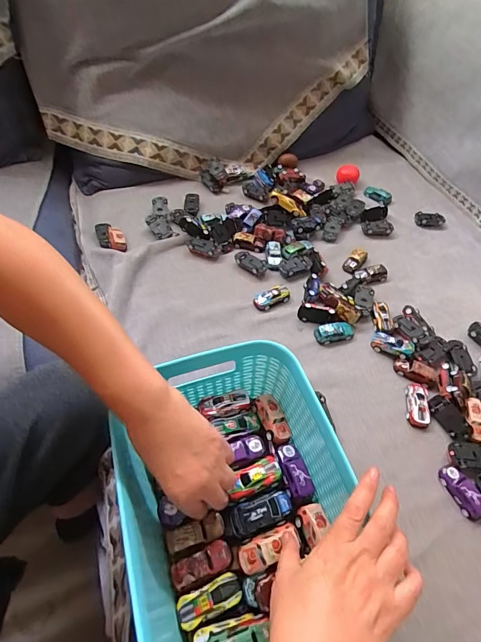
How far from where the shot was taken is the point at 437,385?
554 millimetres

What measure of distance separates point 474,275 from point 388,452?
0.421m

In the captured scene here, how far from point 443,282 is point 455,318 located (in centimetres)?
8.9

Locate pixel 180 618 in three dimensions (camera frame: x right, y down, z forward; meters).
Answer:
(-0.057, 0.283, 0.372)

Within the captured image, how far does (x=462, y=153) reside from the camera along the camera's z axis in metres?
0.828

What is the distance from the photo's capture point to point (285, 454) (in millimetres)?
444

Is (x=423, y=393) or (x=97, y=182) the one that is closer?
(x=423, y=393)

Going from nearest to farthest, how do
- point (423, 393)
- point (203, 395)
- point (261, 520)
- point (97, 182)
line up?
point (261, 520)
point (203, 395)
point (423, 393)
point (97, 182)

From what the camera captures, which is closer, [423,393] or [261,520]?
[261,520]

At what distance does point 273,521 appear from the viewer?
397 mm

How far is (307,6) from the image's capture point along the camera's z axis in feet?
2.573

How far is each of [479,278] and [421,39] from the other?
608 mm

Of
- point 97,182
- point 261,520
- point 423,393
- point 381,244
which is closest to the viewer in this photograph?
point 261,520

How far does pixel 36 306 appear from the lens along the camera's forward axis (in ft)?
1.018

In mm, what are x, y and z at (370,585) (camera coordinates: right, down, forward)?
(97, 196, 284)

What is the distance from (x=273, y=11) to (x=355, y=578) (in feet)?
3.128

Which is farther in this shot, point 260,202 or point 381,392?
point 260,202

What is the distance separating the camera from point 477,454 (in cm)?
49.3

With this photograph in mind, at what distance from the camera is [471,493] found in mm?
460

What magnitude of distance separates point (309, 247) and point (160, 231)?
0.288 metres

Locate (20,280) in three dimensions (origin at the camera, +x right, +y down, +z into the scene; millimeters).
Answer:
(-171, -32, 302)

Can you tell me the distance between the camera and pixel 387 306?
2.071 feet

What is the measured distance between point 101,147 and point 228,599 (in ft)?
2.678
